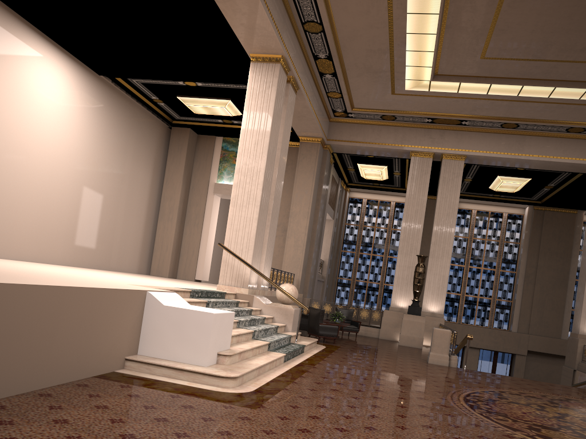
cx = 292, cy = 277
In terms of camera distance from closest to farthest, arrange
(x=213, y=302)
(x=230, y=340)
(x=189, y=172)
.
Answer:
1. (x=230, y=340)
2. (x=213, y=302)
3. (x=189, y=172)

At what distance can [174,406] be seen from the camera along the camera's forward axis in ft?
15.6

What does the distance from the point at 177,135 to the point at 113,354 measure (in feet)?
45.0

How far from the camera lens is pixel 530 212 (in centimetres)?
2241

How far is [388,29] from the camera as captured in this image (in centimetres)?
1133

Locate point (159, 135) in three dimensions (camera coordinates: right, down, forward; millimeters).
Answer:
(-4671, -4975, 17699)

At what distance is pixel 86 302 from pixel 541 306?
21314mm

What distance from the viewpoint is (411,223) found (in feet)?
55.1

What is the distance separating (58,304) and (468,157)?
15.0 meters

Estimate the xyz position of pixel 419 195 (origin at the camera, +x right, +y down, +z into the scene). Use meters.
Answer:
(4.23, -2.74, 16.81)

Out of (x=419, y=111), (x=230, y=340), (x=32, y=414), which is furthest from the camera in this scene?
(x=419, y=111)

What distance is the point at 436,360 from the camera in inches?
446

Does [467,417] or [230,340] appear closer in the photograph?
[467,417]

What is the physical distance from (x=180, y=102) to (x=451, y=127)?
28.8 feet

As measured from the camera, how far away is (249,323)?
30.5ft

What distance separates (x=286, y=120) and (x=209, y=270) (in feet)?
26.0

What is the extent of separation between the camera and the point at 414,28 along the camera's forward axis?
11.1 meters

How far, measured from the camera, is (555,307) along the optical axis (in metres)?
21.9

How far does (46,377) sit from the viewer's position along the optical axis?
4724 mm

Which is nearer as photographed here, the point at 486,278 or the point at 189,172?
the point at 189,172

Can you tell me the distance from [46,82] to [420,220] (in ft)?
37.8

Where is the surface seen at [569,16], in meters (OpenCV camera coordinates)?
(5.54, -5.24, 10.11)

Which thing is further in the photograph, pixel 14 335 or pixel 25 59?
pixel 25 59
